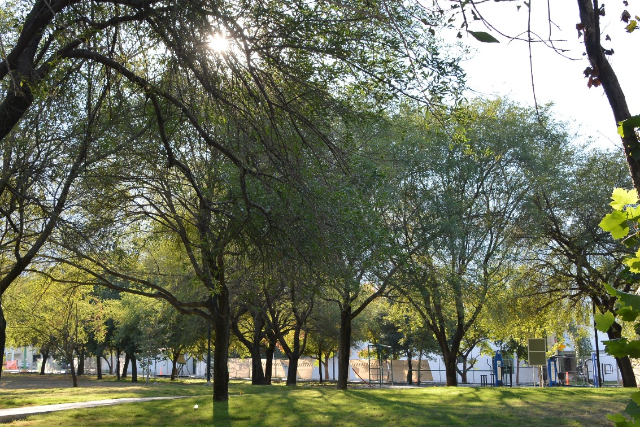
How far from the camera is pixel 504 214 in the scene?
21.5 metres

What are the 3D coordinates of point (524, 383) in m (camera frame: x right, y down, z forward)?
(14.73, 12.27, 43.21)

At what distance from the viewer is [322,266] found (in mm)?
8076

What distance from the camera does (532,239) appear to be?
2096cm

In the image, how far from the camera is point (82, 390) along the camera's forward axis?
27972mm

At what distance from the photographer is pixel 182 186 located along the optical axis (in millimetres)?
12708

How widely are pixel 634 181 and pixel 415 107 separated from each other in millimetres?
6859

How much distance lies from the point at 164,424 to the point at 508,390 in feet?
37.2

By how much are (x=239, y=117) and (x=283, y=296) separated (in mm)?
11944

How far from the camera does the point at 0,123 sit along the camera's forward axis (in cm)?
713

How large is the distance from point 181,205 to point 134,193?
111cm

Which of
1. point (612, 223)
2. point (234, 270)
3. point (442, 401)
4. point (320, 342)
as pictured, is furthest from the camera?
point (320, 342)

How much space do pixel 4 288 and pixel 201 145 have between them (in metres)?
5.62

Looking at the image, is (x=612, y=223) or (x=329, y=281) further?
(x=329, y=281)

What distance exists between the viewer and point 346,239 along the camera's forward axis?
864 centimetres

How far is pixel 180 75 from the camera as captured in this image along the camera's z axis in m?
7.84

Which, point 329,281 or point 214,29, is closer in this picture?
point 214,29

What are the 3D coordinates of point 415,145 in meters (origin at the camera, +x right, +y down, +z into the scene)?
(2.96, -2.11, 18.71)

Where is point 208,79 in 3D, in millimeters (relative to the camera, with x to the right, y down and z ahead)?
(-1333, -1600, 7211)

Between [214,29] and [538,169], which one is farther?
[538,169]

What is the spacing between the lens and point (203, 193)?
1078 cm

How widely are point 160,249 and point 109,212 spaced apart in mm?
6631

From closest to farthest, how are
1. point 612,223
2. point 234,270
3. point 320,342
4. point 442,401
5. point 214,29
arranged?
point 612,223 → point 214,29 → point 234,270 → point 442,401 → point 320,342
